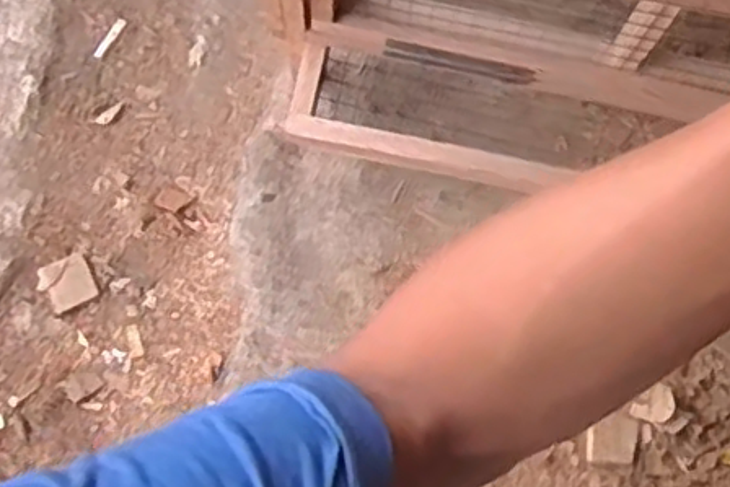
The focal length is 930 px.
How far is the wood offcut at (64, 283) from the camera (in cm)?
73.6
